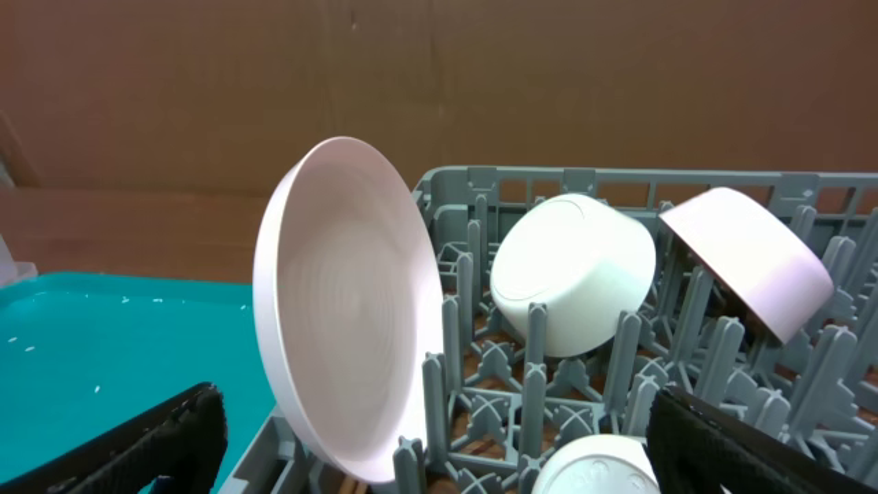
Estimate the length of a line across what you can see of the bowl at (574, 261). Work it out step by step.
Actual size ≈ 10.4 cm
Edge pixels: (516, 330), (625, 215)
Size in pixels = √((625 − 516)² + (330 − 215)²) = 158 px
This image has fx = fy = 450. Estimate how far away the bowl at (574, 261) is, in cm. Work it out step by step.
Depth = focal length × actual size ÷ size in pixels = 450 × 10.4 ÷ 158 = 29.6 cm
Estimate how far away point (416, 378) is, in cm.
29.6
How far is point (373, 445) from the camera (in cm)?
23.5
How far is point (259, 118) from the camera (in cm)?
64.6
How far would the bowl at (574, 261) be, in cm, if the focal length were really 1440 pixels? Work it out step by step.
Depth = focal length × actual size ÷ size in pixels = 1440 × 10.4 ÷ 158 = 94.8 cm
